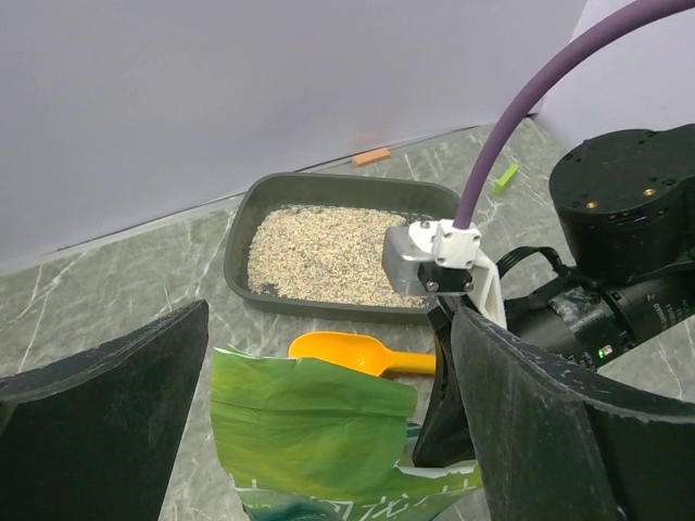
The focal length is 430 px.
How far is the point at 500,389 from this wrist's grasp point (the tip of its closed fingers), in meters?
0.07

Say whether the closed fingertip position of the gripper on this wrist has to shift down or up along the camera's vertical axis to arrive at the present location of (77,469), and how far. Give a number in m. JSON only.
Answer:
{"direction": "down", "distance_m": 0.020}

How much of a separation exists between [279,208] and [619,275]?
1.918 feet

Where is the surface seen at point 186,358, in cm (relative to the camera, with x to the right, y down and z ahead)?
(-4.9, 2.9, 12.9)

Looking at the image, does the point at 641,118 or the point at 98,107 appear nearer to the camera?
the point at 98,107

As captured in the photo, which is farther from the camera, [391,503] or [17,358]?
[17,358]

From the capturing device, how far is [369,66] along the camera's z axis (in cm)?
71.6

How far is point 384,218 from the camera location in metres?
0.73

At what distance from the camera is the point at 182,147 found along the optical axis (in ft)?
2.21

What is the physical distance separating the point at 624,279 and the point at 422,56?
0.65 meters

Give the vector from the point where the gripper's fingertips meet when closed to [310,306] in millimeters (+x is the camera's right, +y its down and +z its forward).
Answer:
(-41, 39, 407)

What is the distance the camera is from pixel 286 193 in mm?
724

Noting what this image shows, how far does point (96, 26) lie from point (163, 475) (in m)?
0.58

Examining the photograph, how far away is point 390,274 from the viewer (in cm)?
22.9

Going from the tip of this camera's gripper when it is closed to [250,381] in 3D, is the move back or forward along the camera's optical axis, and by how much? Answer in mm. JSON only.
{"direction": "forward", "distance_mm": 89}

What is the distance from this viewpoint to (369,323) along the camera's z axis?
0.60 meters

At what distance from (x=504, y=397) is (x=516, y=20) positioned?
2.816 feet

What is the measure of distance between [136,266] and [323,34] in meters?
0.46

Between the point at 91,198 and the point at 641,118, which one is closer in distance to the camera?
the point at 91,198

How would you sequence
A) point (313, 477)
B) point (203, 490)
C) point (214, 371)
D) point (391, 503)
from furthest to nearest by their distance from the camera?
point (203, 490)
point (391, 503)
point (313, 477)
point (214, 371)

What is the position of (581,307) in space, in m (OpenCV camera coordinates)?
(0.131, 0.025, 0.235)

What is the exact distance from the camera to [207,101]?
2.089 feet

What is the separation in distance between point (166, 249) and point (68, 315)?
0.17 metres

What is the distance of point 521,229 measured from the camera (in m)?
0.73

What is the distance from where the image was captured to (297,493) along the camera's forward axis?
292mm

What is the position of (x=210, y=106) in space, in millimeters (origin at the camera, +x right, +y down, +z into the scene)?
(-208, -239, 646)

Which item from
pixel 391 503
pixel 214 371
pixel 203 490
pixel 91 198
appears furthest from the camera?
pixel 91 198
